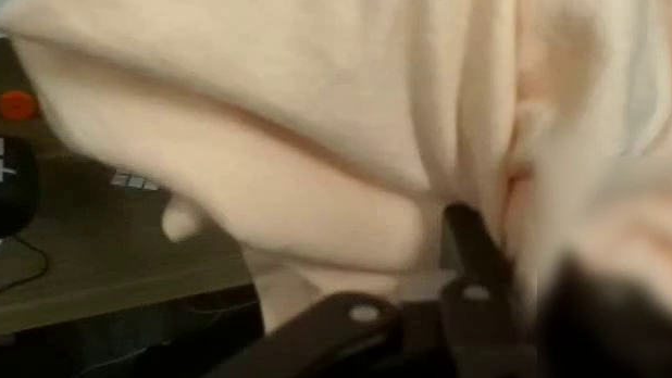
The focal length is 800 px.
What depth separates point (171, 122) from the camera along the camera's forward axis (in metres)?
0.159

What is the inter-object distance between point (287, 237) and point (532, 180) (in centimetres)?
5.0

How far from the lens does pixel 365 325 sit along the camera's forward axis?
11.8 centimetres

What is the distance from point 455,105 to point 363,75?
0.061ft

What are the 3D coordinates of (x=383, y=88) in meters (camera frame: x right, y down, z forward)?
(0.009, -0.020, 0.153)

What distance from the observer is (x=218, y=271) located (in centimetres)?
121.5

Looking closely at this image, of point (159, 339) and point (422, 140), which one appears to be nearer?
point (422, 140)

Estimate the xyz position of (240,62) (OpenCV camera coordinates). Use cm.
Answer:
(-1.8, -2.4, 15.0)

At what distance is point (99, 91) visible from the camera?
15.9 centimetres

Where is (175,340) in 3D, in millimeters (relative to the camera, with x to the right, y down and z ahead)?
(-513, 484, 2596)

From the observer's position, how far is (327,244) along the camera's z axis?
0.536ft

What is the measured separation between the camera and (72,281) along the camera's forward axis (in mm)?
1144

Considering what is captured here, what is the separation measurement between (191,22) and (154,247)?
101.9cm

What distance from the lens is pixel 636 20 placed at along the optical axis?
14.7 centimetres

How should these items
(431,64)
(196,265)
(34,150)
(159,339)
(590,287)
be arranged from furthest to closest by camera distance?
(159,339)
(196,265)
(34,150)
(431,64)
(590,287)

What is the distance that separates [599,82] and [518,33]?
1.8 cm

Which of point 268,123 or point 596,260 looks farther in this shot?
point 268,123

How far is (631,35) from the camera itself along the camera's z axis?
144 millimetres

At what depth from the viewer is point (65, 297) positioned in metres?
1.163

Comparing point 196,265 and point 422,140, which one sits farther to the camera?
point 196,265

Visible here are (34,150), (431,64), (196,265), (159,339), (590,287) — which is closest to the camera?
(590,287)

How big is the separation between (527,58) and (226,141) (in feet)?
0.201
